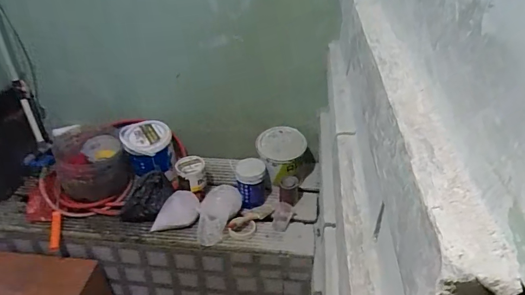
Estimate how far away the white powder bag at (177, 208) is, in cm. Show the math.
Edge pixels: (150, 231), (197, 198)
Actual size ≈ 20.5 cm
Size in the image = sqrt((197 - 150)^2 + (231 - 198)^2) = 57 px
Focal length ≈ 390 px
Distance from the camera = focal length * actual size / size in the image = 390 * 20.5 / 57 = 140.3 cm
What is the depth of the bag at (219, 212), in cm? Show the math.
Edge pixels: (234, 186), (199, 243)
Actual size ≈ 23.3 cm
Size in the image = sqrt((234 - 199)^2 + (243 - 186)^2) = 67 px
Distance from the camera = focal length * actual size / size in the image = 390 * 23.3 / 67 = 135.6 cm
